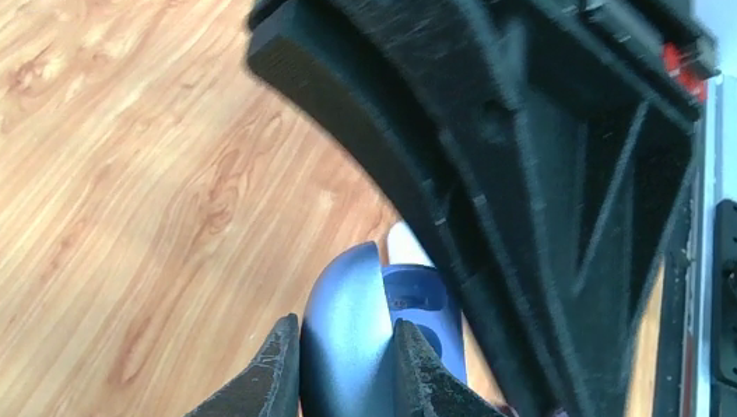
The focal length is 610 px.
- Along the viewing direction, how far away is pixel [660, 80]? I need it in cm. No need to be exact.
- roughly 14 cm
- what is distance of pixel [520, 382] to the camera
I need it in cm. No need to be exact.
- roughly 14 cm
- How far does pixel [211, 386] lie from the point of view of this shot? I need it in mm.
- roughly 382 mm
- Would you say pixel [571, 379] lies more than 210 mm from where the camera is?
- no
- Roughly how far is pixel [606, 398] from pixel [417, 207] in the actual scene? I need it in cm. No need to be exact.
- roughly 6 cm
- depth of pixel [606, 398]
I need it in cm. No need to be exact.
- roughly 14 cm
